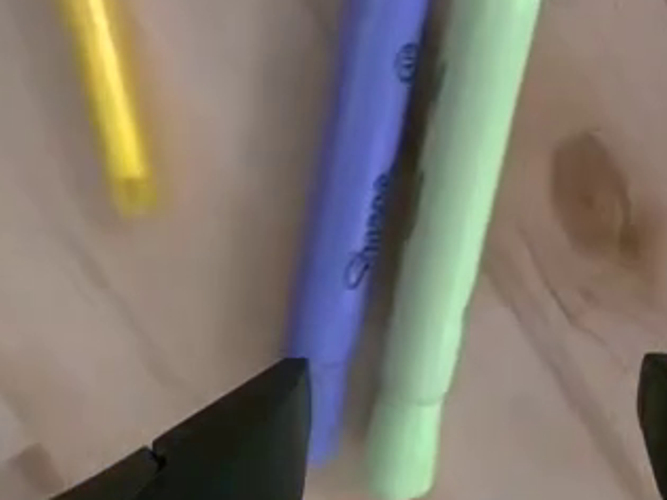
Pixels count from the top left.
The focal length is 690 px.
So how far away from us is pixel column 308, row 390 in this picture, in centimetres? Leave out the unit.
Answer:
10.2
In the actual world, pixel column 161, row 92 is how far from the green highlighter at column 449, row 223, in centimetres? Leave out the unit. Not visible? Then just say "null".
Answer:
7.4
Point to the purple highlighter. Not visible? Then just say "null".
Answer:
column 365, row 181
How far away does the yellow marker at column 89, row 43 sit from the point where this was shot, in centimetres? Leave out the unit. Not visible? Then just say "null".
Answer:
15.6
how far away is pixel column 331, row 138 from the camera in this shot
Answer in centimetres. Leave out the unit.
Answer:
14.6
